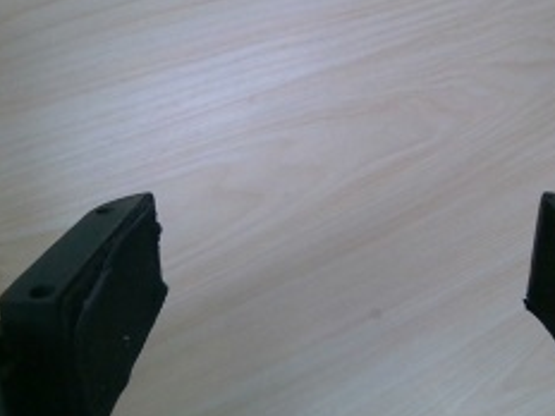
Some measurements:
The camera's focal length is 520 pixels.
Q: How far is it from the spot at x=99, y=20 over to the spot at x=283, y=15? (Unit: cm) Reply in plain English.
A: Best guess: 9.9 cm.
Q: Now find how far the spot at x=357, y=106 is from the spot at x=371, y=333. (Unit: cm) Reply in plain English.
A: My estimate is 13.2 cm.
Q: Along the viewing direction, how far away is the spot at x=206, y=374? (Unit: cm) Reply in plain English.
A: It's 27.6 cm away.
